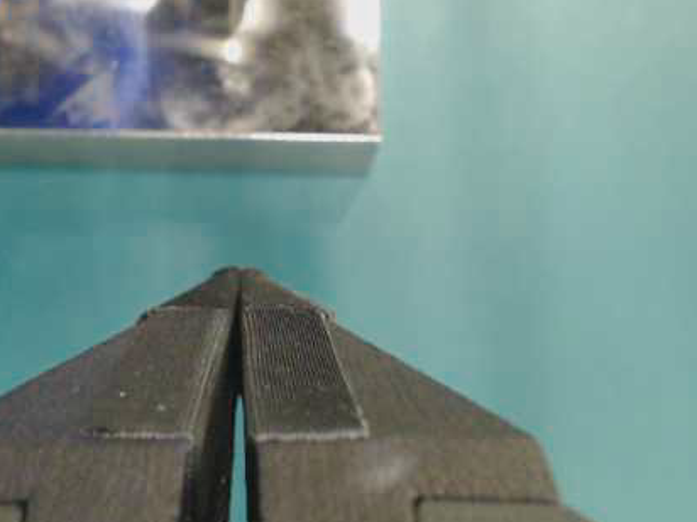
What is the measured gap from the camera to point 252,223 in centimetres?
31.6

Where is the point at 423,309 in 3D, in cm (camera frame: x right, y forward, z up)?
(2.2, 31.2, -1.4)

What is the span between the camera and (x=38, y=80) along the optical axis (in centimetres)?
30.0

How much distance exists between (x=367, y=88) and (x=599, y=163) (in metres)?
0.077

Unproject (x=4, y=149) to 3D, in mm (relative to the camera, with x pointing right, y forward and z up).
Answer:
(-99, 303, 32)

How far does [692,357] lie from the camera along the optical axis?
0.316 metres

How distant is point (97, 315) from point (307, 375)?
0.680 feet

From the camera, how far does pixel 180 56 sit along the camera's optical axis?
0.307m

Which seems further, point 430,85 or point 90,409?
point 430,85

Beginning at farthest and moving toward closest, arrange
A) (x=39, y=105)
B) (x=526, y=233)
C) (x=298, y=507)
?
(x=526, y=233) > (x=39, y=105) > (x=298, y=507)

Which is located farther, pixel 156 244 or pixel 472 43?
pixel 472 43

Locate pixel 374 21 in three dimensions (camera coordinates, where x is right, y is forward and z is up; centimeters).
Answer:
(0.8, 31.7, 7.1)

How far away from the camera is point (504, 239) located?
0.322 meters

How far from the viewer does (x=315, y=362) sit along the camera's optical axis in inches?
4.37

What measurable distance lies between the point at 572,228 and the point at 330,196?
72mm

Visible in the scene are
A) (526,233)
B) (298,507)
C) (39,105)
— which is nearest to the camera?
(298,507)

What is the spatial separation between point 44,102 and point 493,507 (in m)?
0.246

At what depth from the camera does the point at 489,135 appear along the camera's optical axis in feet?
1.092

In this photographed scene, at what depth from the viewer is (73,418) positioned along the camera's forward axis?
92mm

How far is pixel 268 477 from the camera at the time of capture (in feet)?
0.272

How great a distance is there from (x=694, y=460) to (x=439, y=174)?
4.26 inches

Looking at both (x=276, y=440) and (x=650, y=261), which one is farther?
(x=650, y=261)

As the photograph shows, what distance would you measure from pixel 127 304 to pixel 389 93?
10.4cm
